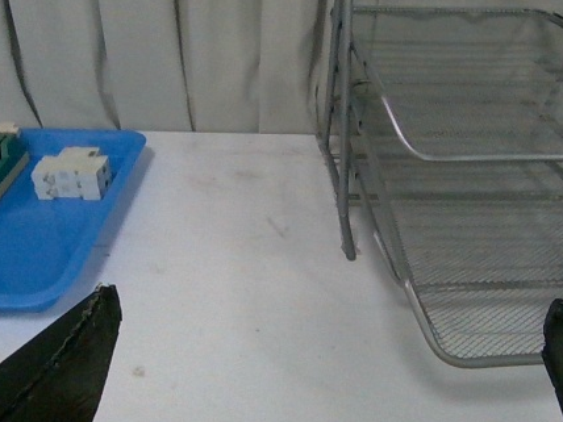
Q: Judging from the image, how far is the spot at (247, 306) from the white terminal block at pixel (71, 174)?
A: 25.3 centimetres
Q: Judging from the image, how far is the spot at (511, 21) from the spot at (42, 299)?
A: 60.7 centimetres
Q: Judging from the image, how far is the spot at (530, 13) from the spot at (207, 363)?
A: 55.7 centimetres
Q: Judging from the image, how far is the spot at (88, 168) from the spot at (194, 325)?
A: 23.0 centimetres
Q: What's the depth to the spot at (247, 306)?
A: 46.3 centimetres
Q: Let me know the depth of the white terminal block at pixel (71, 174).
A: 56.3 centimetres
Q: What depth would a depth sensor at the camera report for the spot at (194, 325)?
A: 44.4 centimetres
